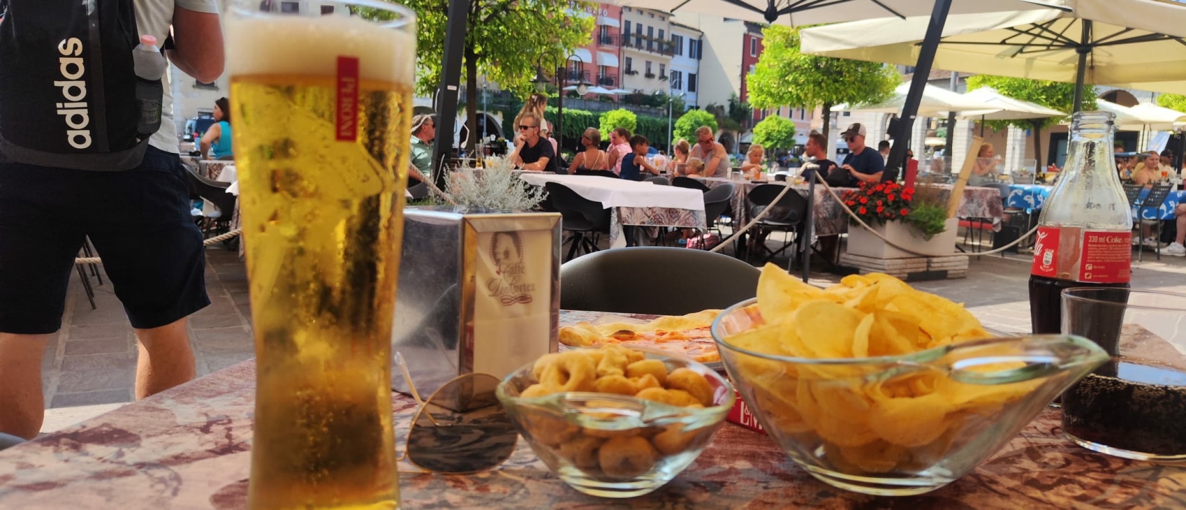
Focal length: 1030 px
Query: Not the length, the width: how wide is the metal napkin holder? Answer in cm.
Result: I'd estimate 11 centimetres.
Query: how wide is the coca-cola bottle at x=1082, y=223, more than 13 centimetres? (Y/N)
Result: N
Query: The metal napkin holder at x=475, y=292 from the coca-cola bottle at x=1082, y=223, distance? Answer in cm.
Result: Straight line: 39 centimetres.
Query: Can u tell how long the glass bowl of potato chips at x=886, y=379 is
Answer in cm.
Result: 17 centimetres.
